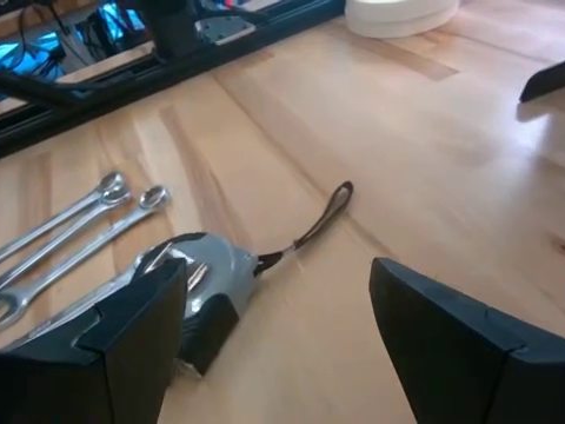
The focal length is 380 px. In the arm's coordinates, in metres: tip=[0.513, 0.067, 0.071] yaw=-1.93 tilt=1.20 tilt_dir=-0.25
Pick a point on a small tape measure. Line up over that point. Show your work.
Small tape measure: at (198, 283)
Where the gripper would land: (333, 389)
Gap right in the image ≈ -0.055 m
Gap up in the image ≈ 0.044 m
Image right, in the arm's axes = (cos(yaw), sin(yaw)) = (cos(-1.93), sin(-1.93)) = (-0.352, -0.936)
Image up, in the arm's axes = (-sin(yaw), cos(yaw)) = (0.936, -0.352)
Move = gap right × image right + gap up × image up = -0.055 × (-0.352, -0.936) + 0.044 × (0.936, -0.352) = (0.061, 0.036) m
Goal = tip + move = (0.513, 0.067) + (0.061, 0.036) = (0.574, 0.103) m
Distance to move = √(0.061² + 0.036²) = 0.071 m
Lined up before moving (within 0.02 m)? 0.071 ≥ 0.02, so no
